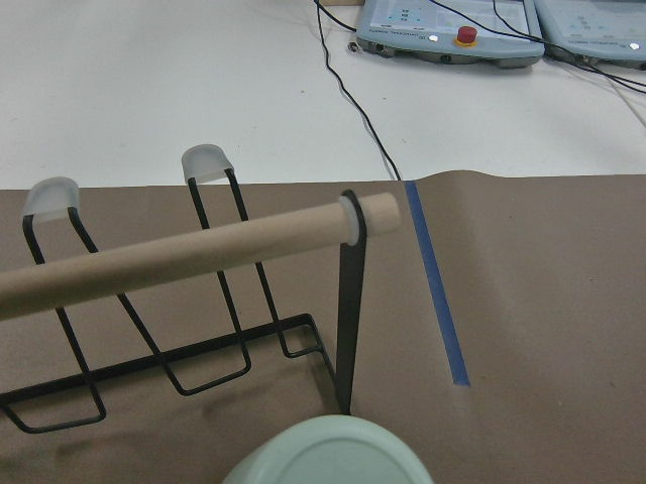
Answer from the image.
depth at the surface at (140, 107) (cm): 67.4
camera-to-surface at (217, 412) distance (cm): 28.7
estimated 3D distance, the surface at (140, 107) to the surface at (442, 269) (cm): 51.9
the surface at (344, 218) distance to camera (cm): 15.3
direct distance the surface at (162, 105)–the surface at (495, 432) (cm): 60.8
true distance the surface at (217, 412) to the surface at (344, 218) (cm): 18.8
the surface at (356, 285) distance from viewpoint (cm): 17.5
